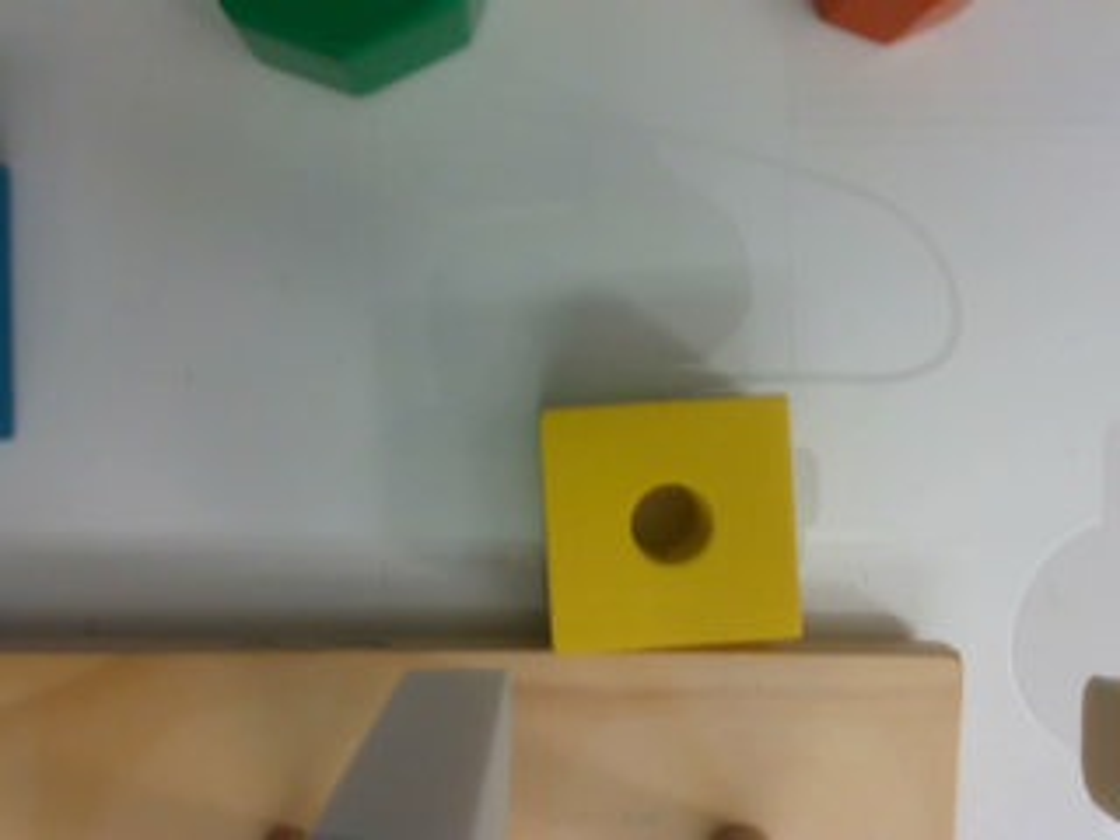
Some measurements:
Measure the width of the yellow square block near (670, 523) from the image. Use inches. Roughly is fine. 2 inches
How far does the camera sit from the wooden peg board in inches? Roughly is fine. 9 inches
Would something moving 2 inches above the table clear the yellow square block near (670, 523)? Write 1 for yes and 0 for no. 1
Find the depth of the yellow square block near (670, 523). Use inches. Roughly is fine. 9 inches
